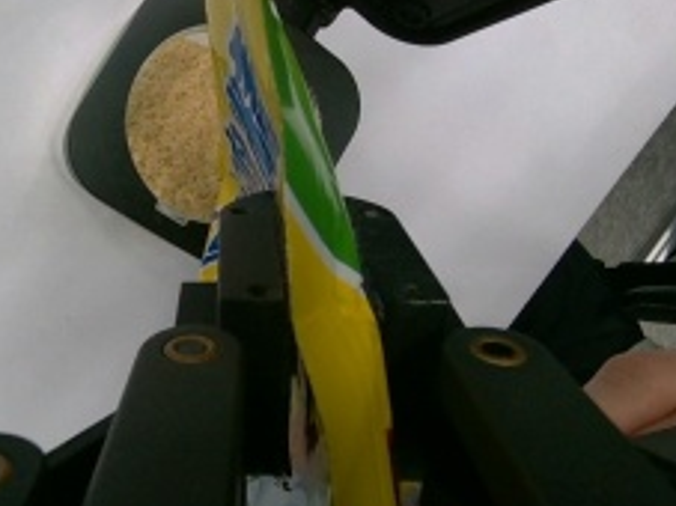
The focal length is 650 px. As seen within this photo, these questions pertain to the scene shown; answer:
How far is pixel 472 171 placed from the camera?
0.329 m

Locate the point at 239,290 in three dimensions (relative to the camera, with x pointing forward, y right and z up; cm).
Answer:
(8.2, -1.3, -0.5)

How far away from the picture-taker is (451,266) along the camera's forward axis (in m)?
0.332

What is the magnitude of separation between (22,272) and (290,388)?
0.633 feet

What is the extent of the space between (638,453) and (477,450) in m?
0.014

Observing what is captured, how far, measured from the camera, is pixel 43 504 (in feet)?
0.195

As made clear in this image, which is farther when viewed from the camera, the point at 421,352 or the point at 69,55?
the point at 69,55

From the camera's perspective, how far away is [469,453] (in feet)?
0.230

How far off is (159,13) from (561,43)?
0.238 m

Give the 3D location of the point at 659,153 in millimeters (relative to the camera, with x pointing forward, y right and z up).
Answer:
(1410, 640, 203)

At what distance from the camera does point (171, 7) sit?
6.76 inches

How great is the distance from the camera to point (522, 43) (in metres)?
0.331

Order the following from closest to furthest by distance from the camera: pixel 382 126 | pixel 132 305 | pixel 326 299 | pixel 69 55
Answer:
pixel 326 299 < pixel 69 55 < pixel 132 305 < pixel 382 126

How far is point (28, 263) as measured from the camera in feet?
0.779

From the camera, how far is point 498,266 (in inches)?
13.63

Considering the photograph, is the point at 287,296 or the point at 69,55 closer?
the point at 287,296

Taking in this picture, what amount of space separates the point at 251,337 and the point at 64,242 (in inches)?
7.46

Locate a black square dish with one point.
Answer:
[105,138]
